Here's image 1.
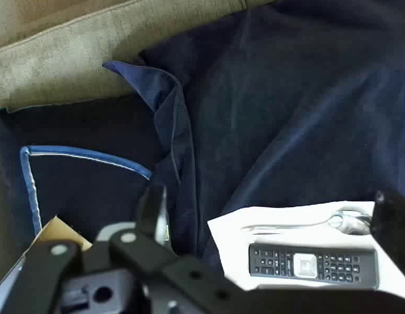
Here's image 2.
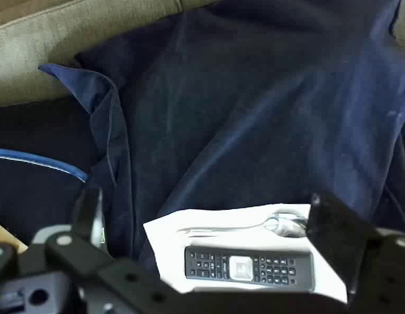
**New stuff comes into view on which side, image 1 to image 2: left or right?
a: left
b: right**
b

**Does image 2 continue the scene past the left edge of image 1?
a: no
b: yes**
a

